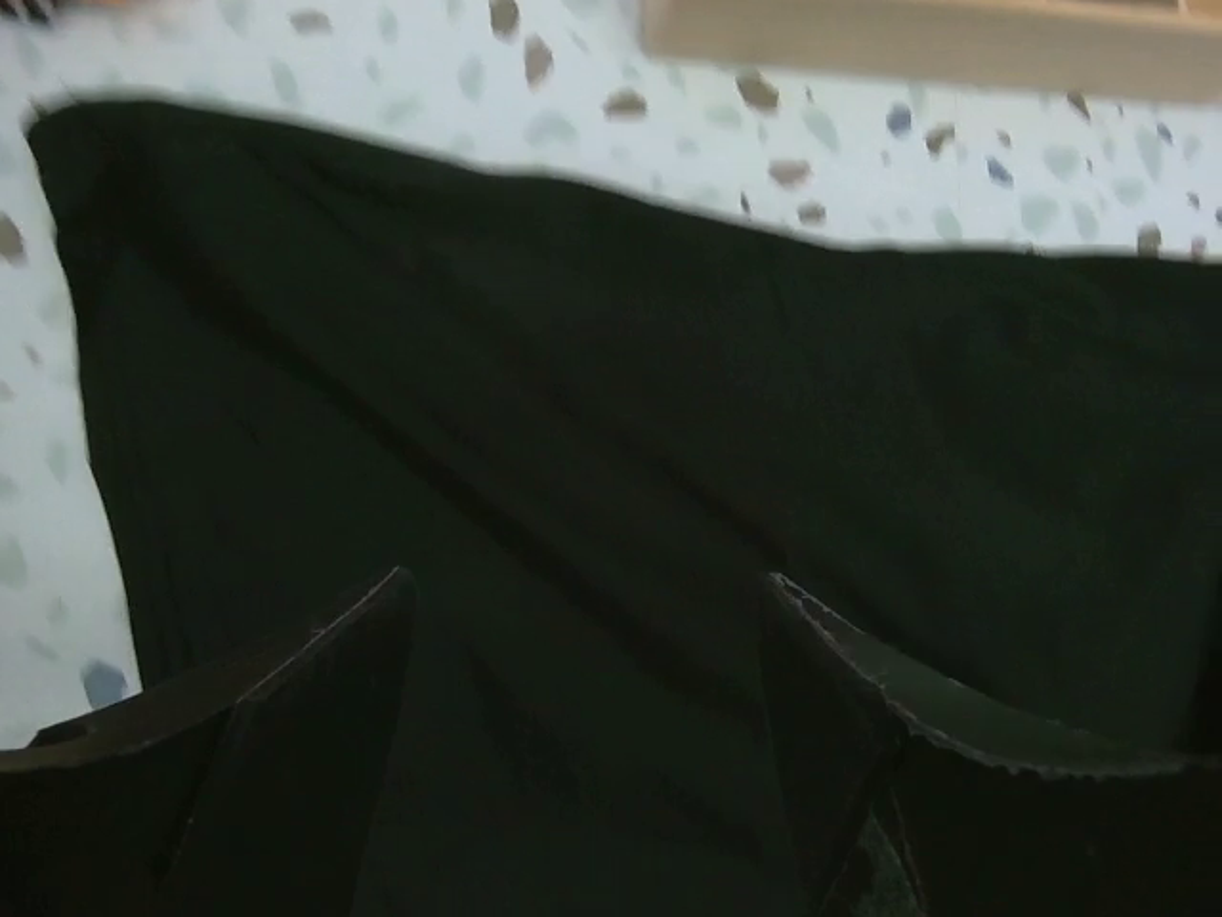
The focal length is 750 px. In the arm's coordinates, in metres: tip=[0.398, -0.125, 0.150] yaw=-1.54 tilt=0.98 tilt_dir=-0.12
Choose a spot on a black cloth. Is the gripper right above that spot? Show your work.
Black cloth: at (587, 405)
Going straight down, the gripper lands at: (519, 574)
Error right in the picture: about 0.025 m
Error up in the picture: about 0.064 m
Picture right, in the arm's axes = (cos(yaw), sin(yaw)) = (cos(-1.54), sin(-1.54)) = (0.031, -1.000)
Picture up, in the arm's axes = (-sin(yaw), cos(yaw)) = (1.000, 0.031)
Move = error right * picture right + error up * picture up = 0.025 * (0.031, -1.000) + 0.064 * (1.000, 0.031) = (0.065, -0.023) m
New position = tip + move = (0.398, -0.125) + (0.065, -0.023) = (0.463, -0.148) m
Length of the move = sqrt(0.065^2 + (-0.023)^2) = 0.069 m
Lined up (within 0.02 m)? 0.069 >= 0.02, so no
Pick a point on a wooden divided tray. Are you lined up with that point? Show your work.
Wooden divided tray: at (1131, 48)
Going straight down, the gripper lands at: (519, 574)
Error right in the picture: about 0.267 m
Error up in the picture: about 0.234 m
Picture right, in the arm's axes = (cos(yaw), sin(yaw)) = (cos(-1.54), sin(-1.54)) = (0.031, -1.000)
Picture up, in the arm's axes = (-sin(yaw), cos(yaw)) = (1.000, 0.031)
Move = error right * picture right + error up * picture up = 0.267 * (0.031, -1.000) + 0.234 * (1.000, 0.031) = (0.242, -0.260) m
New position = tip + move = (0.398, -0.125) + (0.242, -0.260) = (0.640, -0.385) m
Length of the move = sqrt(0.242^2 + (-0.260)^2) = 0.355 m
Lined up (within 0.02 m)? 0.355 >= 0.02, so no
